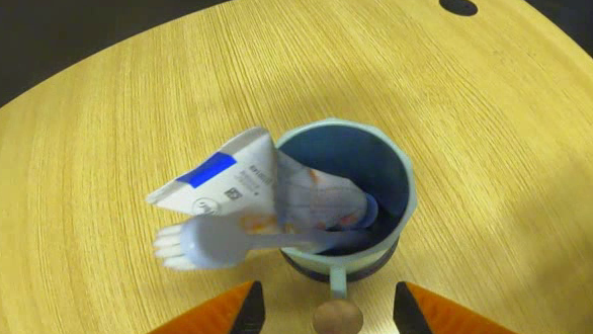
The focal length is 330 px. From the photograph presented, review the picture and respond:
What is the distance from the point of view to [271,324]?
20.9 cm

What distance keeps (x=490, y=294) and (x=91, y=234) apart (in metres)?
0.349

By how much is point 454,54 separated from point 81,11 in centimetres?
45.4

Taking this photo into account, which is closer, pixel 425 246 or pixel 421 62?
pixel 425 246

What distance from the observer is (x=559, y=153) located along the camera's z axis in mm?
238

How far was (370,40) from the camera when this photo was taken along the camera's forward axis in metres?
0.329

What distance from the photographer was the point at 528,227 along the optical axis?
0.213 m

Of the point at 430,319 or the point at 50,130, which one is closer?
the point at 430,319

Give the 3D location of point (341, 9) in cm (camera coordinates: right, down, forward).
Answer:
(5.3, -22.4, 35.9)

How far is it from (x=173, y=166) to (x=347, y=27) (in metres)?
0.259

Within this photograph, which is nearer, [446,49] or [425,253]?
[425,253]

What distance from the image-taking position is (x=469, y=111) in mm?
274

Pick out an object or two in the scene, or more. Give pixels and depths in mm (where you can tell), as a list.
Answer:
- desk [82,165]: 299 mm
- cup [354,184]
- toothpaste [233,180]

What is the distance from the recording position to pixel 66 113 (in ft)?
1.114

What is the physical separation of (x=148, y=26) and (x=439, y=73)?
37.6cm

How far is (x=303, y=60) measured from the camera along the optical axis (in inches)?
12.79

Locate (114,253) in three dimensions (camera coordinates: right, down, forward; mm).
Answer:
(-164, 89, 249)

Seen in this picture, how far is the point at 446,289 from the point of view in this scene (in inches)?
8.06
